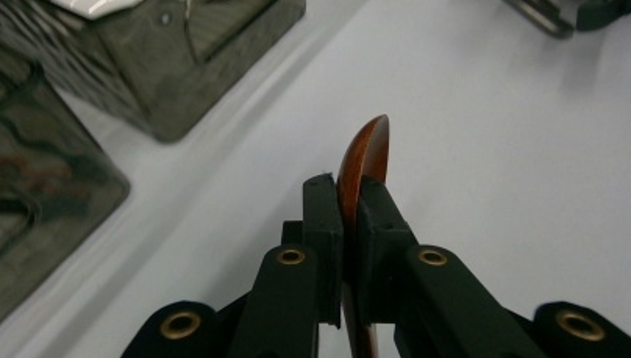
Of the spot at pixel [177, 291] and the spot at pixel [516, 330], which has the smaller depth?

spot at pixel [516, 330]

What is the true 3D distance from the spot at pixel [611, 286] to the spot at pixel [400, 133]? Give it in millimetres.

125

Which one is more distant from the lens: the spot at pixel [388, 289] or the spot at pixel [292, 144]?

spot at pixel [292, 144]

